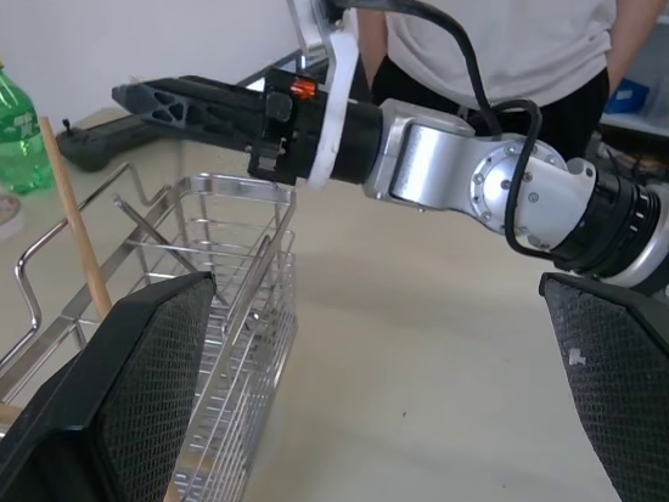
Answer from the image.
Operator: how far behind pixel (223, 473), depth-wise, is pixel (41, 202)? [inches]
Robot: roughly 11.2 inches
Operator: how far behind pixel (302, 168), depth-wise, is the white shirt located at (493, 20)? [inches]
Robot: roughly 21.7 inches
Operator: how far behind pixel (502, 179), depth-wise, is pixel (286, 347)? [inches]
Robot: roughly 4.8 inches
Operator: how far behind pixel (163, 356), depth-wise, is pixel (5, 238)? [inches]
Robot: roughly 16.9 inches
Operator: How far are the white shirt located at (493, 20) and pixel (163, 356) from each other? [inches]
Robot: roughly 34.8 inches
